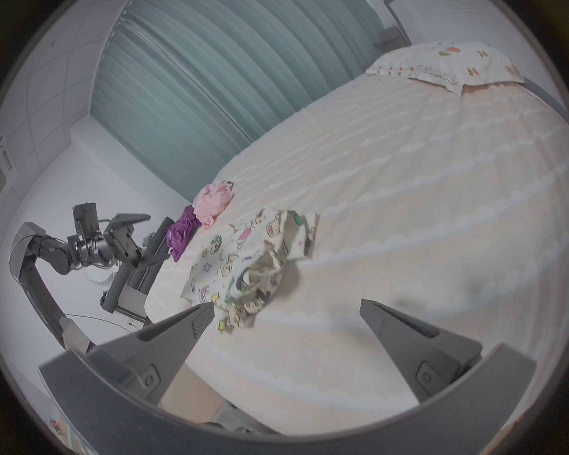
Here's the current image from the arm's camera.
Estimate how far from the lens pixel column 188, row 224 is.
0.674 m
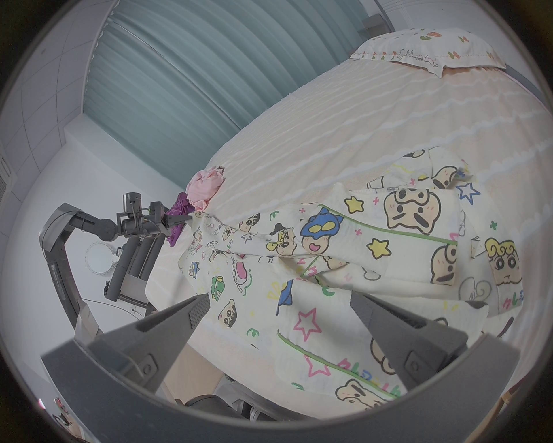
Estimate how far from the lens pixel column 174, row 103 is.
1.183 m
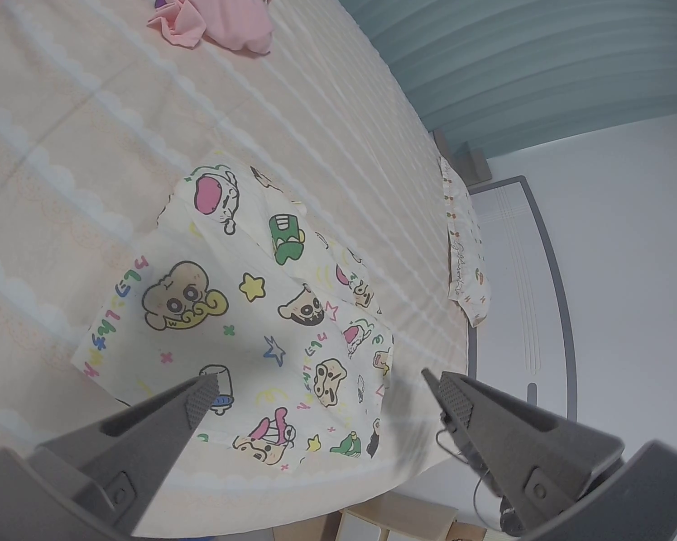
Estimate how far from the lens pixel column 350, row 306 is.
0.263 m
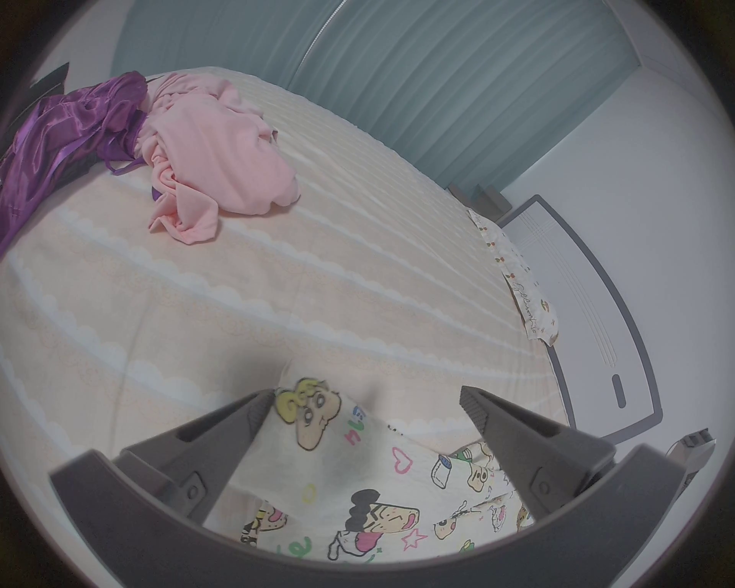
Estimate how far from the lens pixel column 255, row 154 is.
0.157 m
